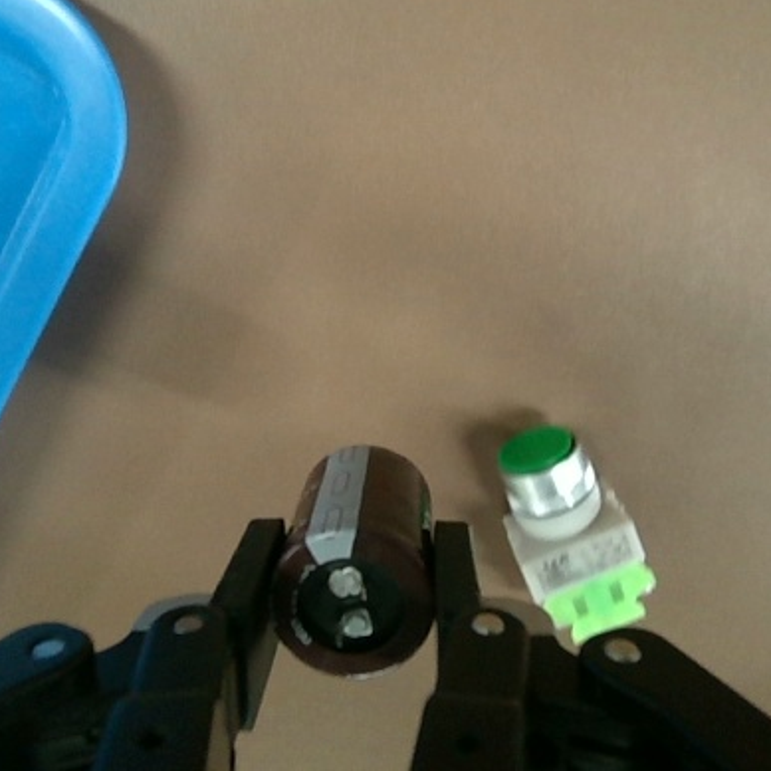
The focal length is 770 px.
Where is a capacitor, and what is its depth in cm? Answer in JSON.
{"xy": [353, 557], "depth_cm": 13.7}
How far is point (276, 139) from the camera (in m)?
0.222
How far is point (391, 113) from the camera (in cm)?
22.3
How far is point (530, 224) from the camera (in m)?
0.235
